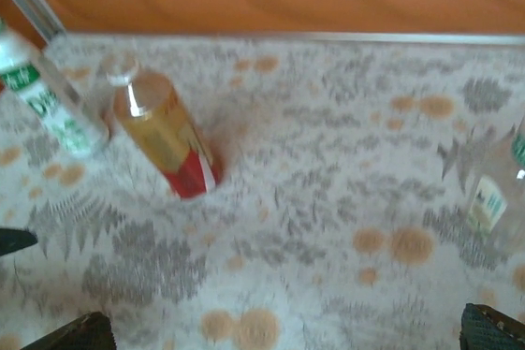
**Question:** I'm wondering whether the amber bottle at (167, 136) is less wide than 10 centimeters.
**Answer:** Yes.

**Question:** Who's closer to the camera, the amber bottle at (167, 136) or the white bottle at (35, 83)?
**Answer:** The amber bottle.

